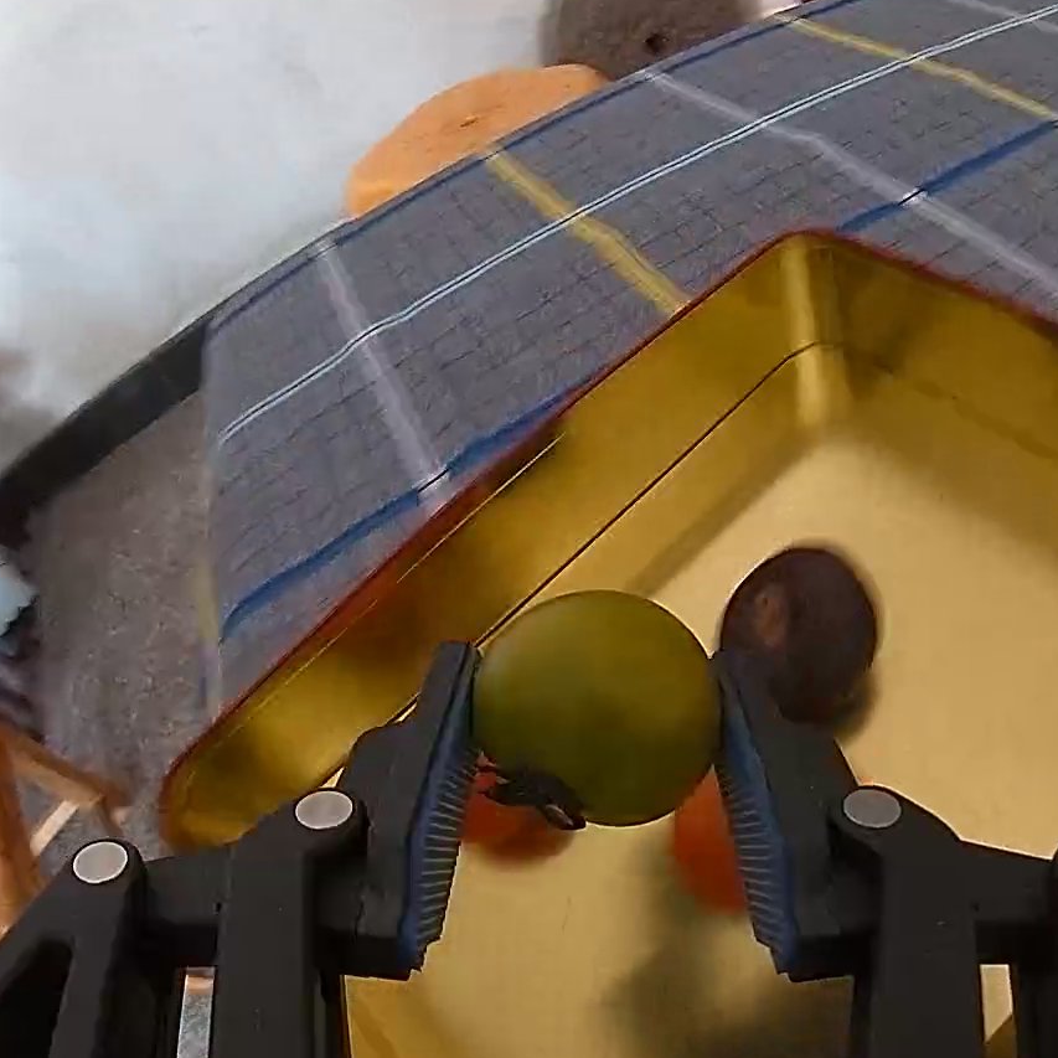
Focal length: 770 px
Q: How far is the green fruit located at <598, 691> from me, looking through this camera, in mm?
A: 99 millimeters
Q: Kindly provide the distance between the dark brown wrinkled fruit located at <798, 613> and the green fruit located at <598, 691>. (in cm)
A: 7.1 centimeters
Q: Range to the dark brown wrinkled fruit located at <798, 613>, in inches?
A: 6.1 inches
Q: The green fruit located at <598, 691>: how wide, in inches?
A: 1.4 inches
